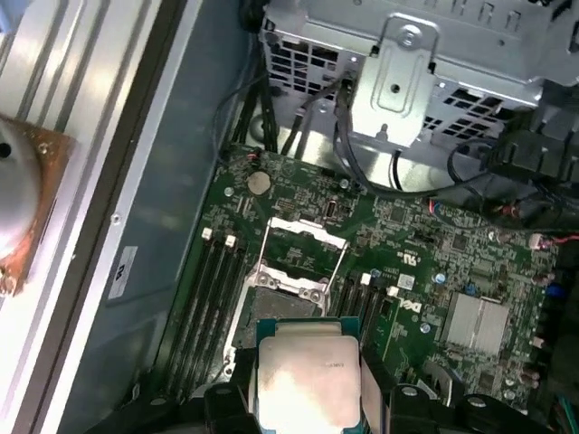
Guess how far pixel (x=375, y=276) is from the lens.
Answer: 11.8 in
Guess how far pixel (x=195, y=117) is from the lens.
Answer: 9.5 in
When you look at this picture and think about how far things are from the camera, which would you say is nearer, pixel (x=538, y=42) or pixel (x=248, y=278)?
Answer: pixel (x=538, y=42)
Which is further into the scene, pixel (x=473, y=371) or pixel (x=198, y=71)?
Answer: pixel (x=473, y=371)
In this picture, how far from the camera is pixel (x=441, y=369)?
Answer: 10.0 in
